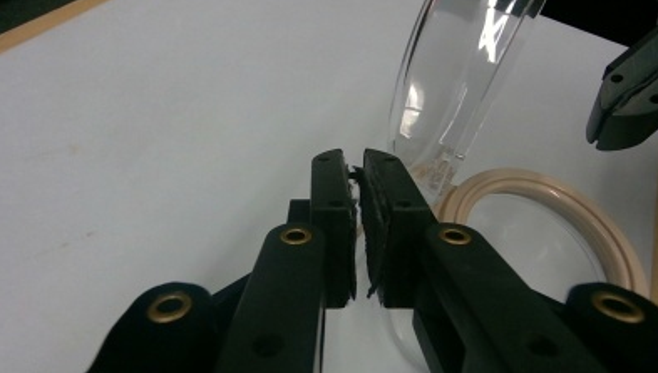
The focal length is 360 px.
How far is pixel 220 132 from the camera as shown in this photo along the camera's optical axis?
271 millimetres

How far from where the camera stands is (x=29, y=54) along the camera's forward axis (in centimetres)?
29.3

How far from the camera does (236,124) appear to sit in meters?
0.277

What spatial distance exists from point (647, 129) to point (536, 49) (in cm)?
32.0

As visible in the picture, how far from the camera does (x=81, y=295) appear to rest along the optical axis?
19.6 cm

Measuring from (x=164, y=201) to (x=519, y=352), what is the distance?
22.7 cm

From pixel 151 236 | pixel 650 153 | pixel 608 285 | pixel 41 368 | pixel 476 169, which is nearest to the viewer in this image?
pixel 608 285

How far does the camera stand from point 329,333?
200 mm

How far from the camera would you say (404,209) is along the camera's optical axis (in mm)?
81

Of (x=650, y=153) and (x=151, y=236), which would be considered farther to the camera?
(x=650, y=153)

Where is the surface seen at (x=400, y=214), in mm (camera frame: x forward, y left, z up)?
(81, -16, -6)

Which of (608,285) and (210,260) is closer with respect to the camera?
(608,285)

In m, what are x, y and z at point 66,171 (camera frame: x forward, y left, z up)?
(0.237, 0.174, 0.010)

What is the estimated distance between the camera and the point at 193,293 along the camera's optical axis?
62 millimetres

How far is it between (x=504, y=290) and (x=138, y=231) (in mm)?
216

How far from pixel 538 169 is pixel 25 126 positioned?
1.256ft

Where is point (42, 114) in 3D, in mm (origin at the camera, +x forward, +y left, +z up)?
(261, 208, 52)

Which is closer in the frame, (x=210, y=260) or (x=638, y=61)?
(x=638, y=61)

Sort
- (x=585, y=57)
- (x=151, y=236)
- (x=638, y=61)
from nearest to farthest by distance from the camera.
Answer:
(x=638, y=61) < (x=151, y=236) < (x=585, y=57)

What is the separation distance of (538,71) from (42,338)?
0.443 m

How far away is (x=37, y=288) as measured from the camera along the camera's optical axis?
0.195 meters

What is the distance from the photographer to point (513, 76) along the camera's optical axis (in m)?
0.352

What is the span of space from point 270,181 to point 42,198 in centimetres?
14.2
